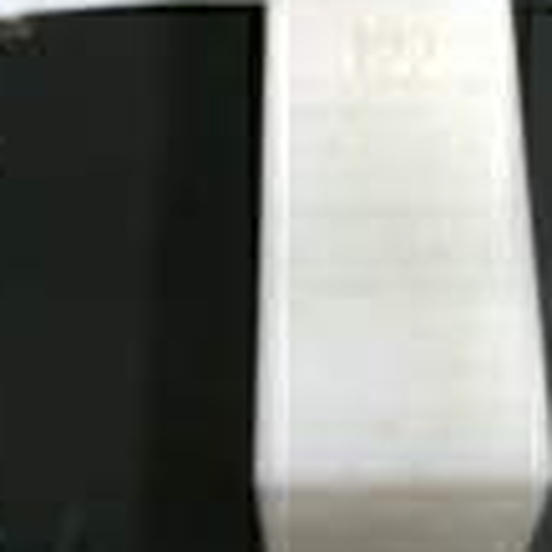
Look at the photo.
Measured from the camera, the spot at (2,493) is 4.6 inches away.
The image puts the spot at (63,443) at a depth of 4.6 inches.
How much farther the spot at (119,37) is than the spot at (372,362) from the camera: 2.1 inches.
From the viewpoint of this photo, the spot at (301,382) is 3.3 inches away.
Comparing how far the spot at (73,326) and the spot at (519,402) are from the camera, the farther is the spot at (73,326).
distance from the spot at (2,493) to the spot at (372,362) is roughly 2.3 inches
